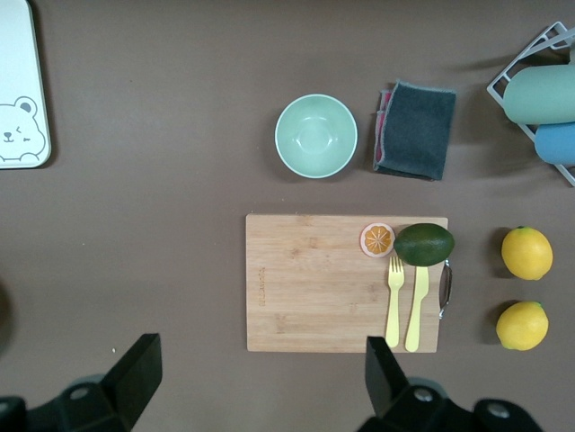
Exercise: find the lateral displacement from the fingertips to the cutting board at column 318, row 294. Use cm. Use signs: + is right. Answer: +6.3
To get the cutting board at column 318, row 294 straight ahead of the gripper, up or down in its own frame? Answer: down
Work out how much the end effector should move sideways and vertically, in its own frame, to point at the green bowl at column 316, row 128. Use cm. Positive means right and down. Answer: (+5.6, -15.3)
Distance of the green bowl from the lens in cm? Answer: 53.9
